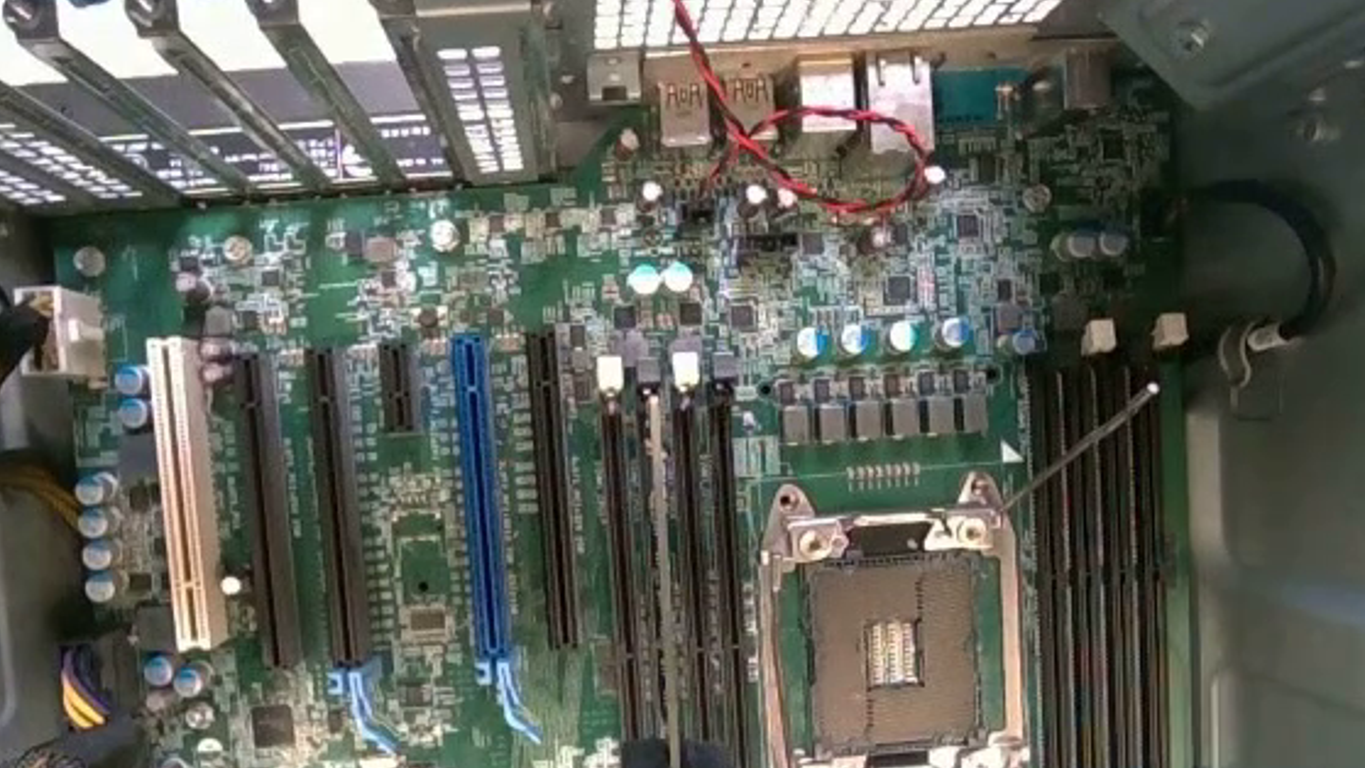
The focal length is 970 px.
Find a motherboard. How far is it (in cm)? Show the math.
Pixel: (480, 490)
Edge pixels: (84, 534), (1181, 497)
Span in the image = sqrt((1181 - 84)^2 + (534 - 497)^2) = 1098 px
True span ≈ 31.9 cm
Depth = focal length * true span / span in the image = 970 * 31.9 / 1098 = 28.2 cm
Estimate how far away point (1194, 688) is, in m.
0.286
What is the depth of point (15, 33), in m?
0.164
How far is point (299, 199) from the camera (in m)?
0.275
